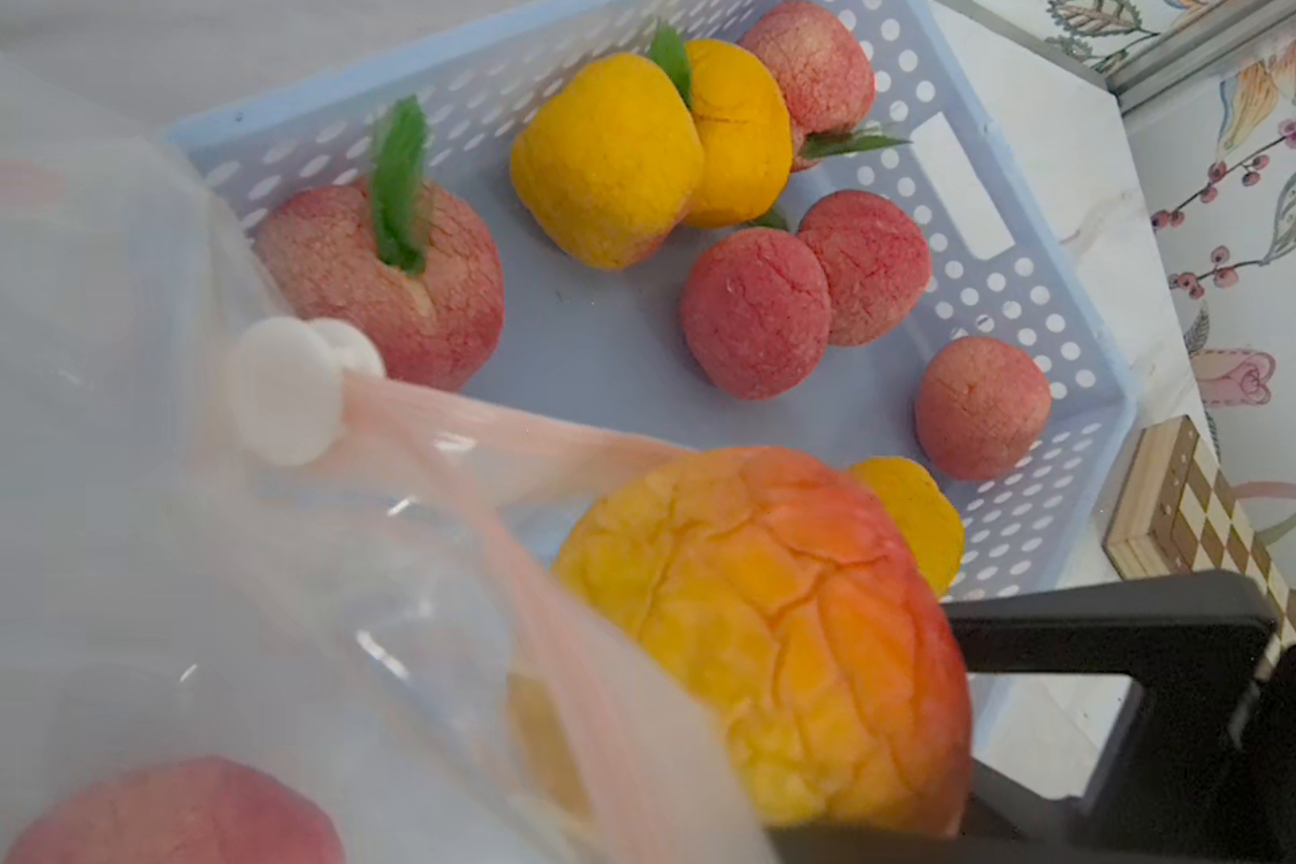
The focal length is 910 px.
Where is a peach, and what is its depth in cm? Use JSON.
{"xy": [987, 401], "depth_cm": 40.5}
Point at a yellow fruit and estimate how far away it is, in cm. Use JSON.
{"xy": [611, 155], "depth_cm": 28.6}
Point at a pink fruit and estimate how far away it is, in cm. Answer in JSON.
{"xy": [870, 250], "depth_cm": 36.6}
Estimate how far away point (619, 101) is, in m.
0.285
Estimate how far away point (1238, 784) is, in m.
0.135
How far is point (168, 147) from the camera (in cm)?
18.1
